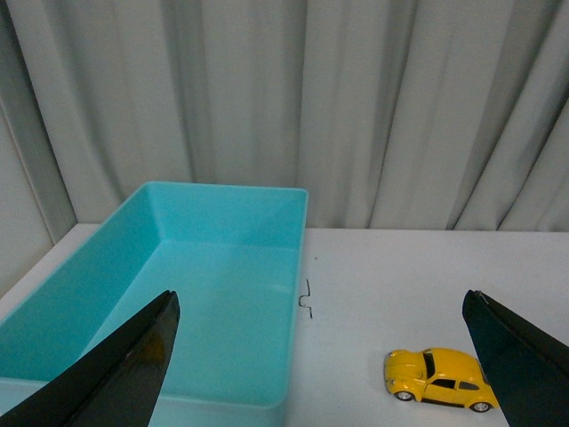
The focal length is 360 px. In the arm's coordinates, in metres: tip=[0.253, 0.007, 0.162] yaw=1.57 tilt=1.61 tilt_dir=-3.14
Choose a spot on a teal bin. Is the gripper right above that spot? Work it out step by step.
Teal bin: at (207, 320)
Going straight down, the gripper lands: below the picture
Offset right in the picture ≈ -0.094 m
Offset up in the picture ≈ 0.236 m
Picture right, in the arm's axes = (cos(yaw), sin(yaw)) = (cos(1.57), sin(1.57)) = (0.001, 1.000)
Picture up, in the arm's axes = (-sin(yaw), cos(yaw)) = (-1.000, 0.001)
Move = offset right × picture right + offset up × picture up = -0.094 × (0.001, 1.000) + 0.236 × (-1.000, 0.001) = (-0.236, -0.094) m
Goal = tip + move = (0.253, 0.007) + (-0.236, -0.094) = (0.017, -0.087) m
Distance to move = √((-0.236)² + (-0.094)²) = 0.254 m
Lined up (within 0.02 m)? 0.254 ≥ 0.02, so no
